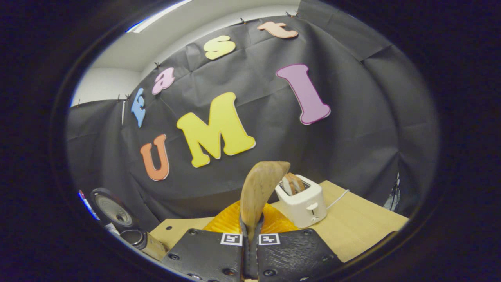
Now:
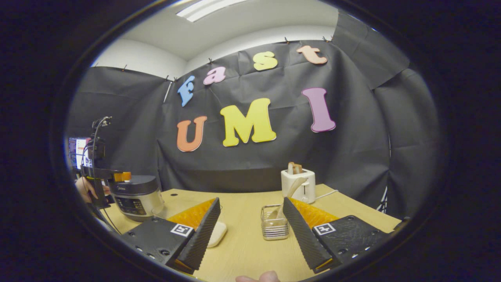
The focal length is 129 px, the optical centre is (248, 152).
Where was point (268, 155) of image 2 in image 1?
[253, 168]
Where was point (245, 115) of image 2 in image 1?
[207, 122]
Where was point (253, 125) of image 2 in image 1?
[221, 133]
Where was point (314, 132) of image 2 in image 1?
[305, 125]
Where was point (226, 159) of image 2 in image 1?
[202, 182]
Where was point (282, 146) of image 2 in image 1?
[267, 152]
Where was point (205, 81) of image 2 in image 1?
[154, 91]
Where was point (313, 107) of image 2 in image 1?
[296, 90]
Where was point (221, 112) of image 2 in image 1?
[178, 125]
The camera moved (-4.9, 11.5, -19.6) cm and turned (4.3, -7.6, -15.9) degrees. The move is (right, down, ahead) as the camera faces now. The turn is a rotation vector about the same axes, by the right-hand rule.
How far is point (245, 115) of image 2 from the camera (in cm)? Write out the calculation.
In image 1: (207, 122)
Lens distortion: too large to triangulate
Estimated depth ≈ 82.3 cm
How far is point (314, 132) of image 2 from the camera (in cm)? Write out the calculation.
In image 1: (305, 125)
Lens distortion: too large to triangulate
Estimated depth ≈ 66.3 cm
